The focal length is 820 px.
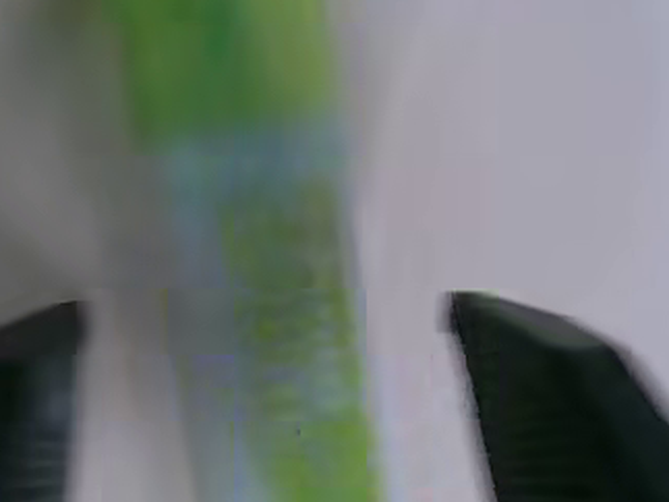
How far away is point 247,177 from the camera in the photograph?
98mm

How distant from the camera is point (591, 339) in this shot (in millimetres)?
84

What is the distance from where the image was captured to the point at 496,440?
0.306 feet

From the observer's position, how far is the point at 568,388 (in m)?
0.077

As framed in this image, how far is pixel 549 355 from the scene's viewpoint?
8.0 cm

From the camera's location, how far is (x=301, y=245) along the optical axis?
0.102 metres

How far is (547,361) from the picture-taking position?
80 mm

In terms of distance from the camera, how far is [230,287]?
0.100 meters
